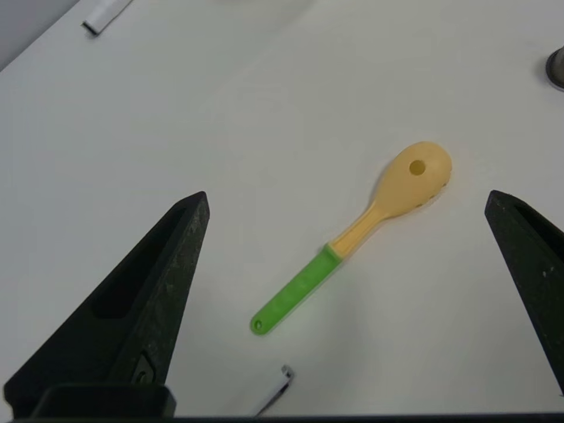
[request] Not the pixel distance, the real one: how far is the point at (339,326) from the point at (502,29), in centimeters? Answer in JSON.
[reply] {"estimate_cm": 24.4}
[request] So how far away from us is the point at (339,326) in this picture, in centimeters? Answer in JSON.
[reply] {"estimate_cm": 24.2}
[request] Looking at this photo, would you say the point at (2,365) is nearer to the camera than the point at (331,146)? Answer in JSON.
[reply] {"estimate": false}
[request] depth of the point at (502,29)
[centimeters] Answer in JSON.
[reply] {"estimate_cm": 26.3}
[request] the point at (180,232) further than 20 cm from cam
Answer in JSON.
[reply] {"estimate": false}
